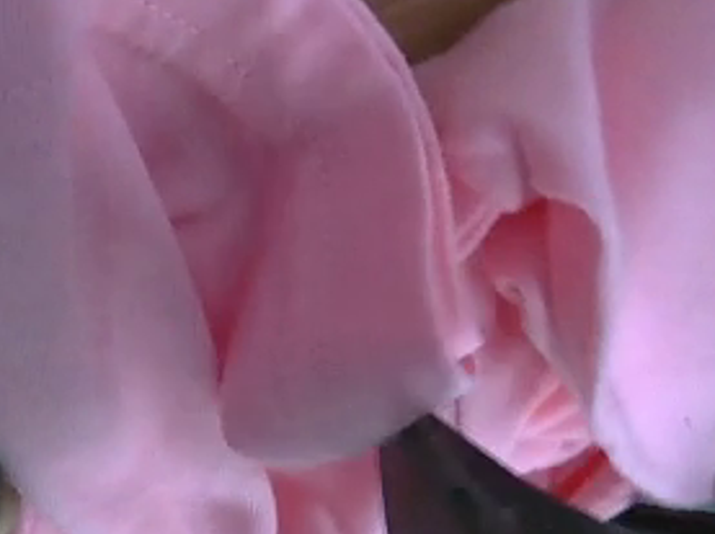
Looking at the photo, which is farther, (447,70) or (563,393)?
(563,393)

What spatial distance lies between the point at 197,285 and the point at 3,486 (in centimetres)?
4.5

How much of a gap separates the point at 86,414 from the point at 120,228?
0.024 m

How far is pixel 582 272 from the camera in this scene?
0.456 ft

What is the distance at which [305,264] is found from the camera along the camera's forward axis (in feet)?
0.434

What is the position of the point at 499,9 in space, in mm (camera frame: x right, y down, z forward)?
(19, -36, 145)

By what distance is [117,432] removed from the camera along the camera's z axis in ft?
0.421

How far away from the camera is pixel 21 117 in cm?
10.4

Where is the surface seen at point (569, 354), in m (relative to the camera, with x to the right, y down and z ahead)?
(0.029, 0.012, 0.145)

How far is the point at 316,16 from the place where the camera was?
0.396ft

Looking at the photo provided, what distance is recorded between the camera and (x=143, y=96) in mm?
122

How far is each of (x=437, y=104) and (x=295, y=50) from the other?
24mm

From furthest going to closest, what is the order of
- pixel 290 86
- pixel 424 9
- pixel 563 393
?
pixel 563 393 → pixel 424 9 → pixel 290 86

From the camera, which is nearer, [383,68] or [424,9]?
[383,68]

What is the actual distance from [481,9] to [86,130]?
0.068 m

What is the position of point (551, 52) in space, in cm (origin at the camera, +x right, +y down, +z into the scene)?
(2.5, -2.8, 13.6)

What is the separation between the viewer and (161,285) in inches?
5.00

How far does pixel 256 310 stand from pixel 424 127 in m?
0.032

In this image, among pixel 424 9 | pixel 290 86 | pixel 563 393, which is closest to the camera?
pixel 290 86

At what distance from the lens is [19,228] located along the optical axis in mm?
110

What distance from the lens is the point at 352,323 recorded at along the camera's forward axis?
0.132 metres

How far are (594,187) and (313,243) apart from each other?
0.118 ft
